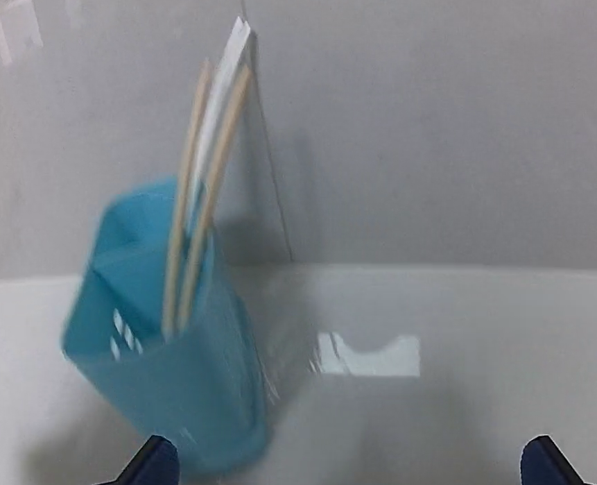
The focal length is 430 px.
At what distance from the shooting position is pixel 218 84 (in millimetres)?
266

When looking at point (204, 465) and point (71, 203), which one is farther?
point (71, 203)

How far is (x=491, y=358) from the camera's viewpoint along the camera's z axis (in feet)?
0.901

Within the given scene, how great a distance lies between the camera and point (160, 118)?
0.316 meters

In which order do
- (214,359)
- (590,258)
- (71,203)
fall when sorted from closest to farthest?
(214,359)
(590,258)
(71,203)

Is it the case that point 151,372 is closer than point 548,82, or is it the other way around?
point 151,372

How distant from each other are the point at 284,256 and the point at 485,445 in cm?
22.9

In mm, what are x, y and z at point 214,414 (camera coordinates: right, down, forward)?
(-46, 88, 209)

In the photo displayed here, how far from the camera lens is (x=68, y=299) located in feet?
1.383

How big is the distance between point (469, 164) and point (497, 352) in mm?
140

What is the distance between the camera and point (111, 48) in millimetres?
284

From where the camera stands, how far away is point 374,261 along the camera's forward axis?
0.365 meters

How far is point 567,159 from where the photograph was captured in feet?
0.878

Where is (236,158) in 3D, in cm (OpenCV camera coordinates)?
(-4.8, -6.6, 32.7)

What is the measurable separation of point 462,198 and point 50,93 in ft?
1.162

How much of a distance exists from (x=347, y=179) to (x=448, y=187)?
0.076 metres

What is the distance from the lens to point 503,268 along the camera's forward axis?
1.113 feet

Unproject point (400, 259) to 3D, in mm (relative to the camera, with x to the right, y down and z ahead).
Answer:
(86, 13, 357)

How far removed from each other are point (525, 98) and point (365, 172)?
13.0cm

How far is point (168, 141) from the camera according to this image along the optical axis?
1.074 ft

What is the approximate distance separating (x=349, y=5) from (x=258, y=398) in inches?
10.28

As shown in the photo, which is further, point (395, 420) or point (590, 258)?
point (590, 258)

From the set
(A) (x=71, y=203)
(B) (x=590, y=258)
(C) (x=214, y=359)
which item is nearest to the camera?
(C) (x=214, y=359)
